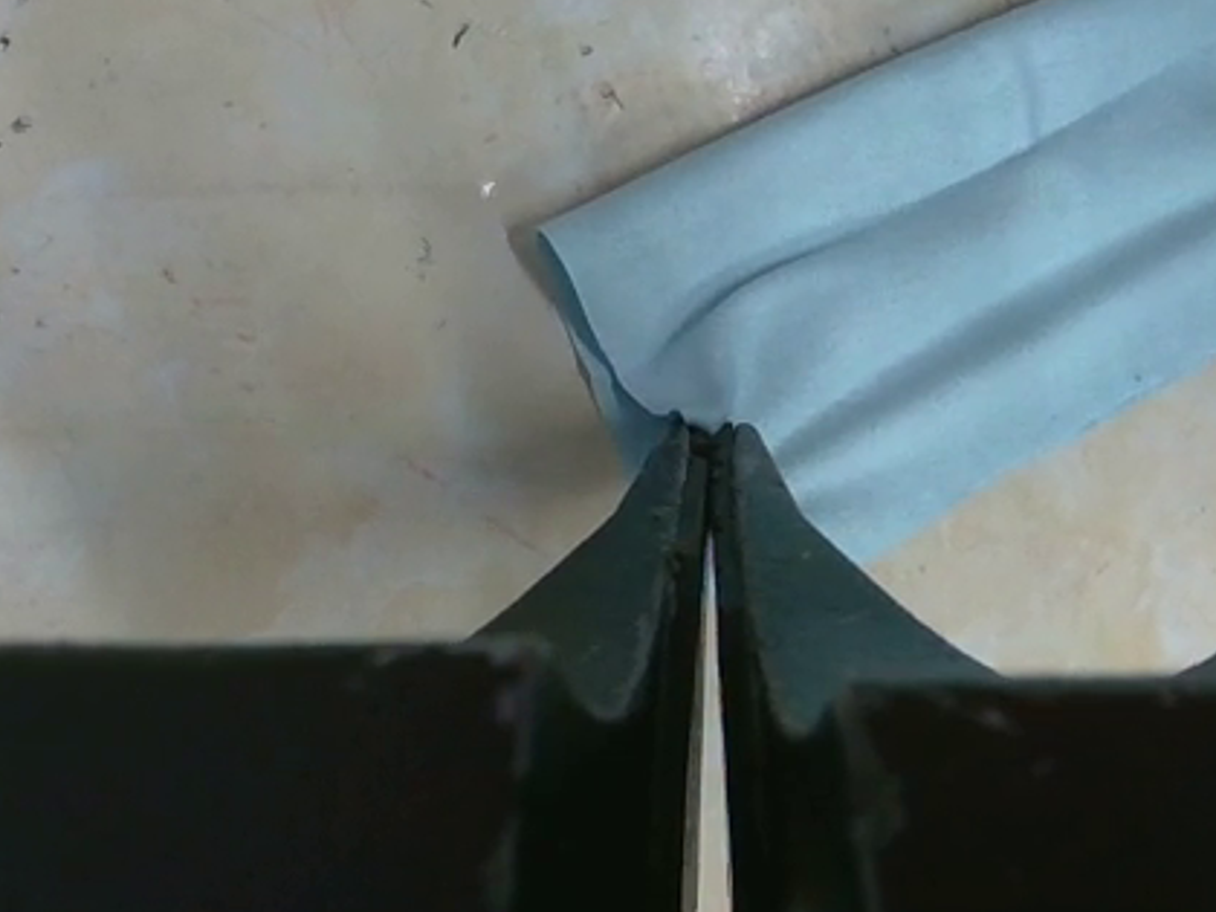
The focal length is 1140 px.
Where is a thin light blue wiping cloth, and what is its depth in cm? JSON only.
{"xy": [919, 276], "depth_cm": 15.7}
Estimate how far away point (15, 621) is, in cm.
12.9
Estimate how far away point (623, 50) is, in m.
0.145
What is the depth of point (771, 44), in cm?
15.1
